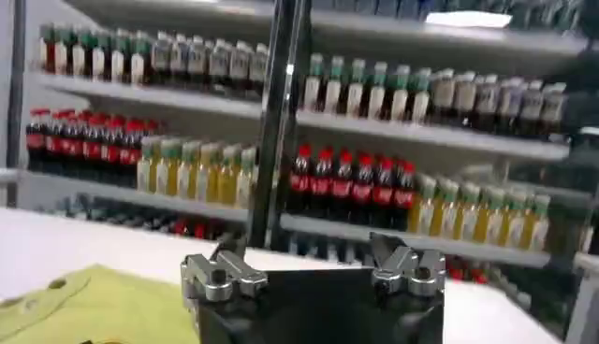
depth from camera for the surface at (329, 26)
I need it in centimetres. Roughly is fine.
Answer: around 107 centimetres
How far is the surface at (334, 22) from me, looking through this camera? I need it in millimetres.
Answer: around 1053 millimetres
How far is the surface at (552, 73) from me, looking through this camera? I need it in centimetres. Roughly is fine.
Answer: around 115 centimetres
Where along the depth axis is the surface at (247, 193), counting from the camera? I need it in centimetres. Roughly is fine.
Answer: around 107 centimetres
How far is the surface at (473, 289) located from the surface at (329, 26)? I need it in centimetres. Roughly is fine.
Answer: around 92 centimetres
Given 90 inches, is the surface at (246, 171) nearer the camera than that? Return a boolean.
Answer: true
